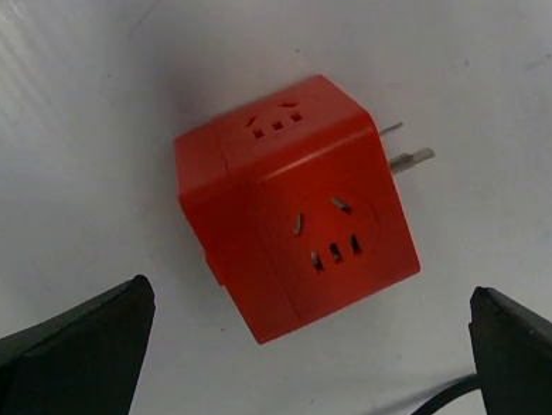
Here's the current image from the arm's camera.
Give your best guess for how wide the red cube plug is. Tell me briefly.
Around 5.8 cm, I'd say.
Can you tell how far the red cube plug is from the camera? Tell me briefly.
About 15.8 cm from the camera.
